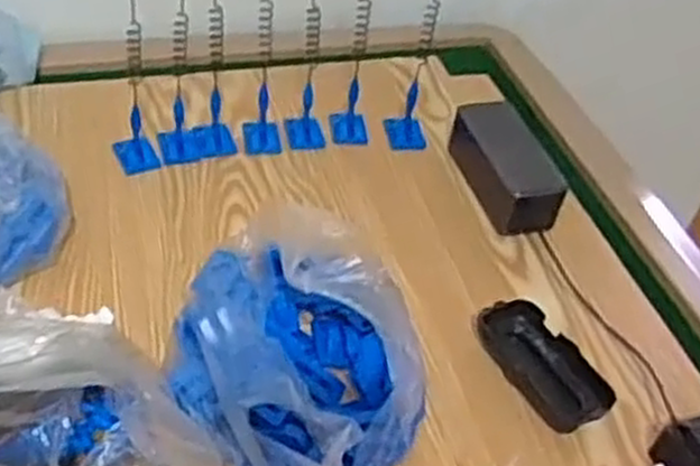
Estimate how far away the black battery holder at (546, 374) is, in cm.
66.2
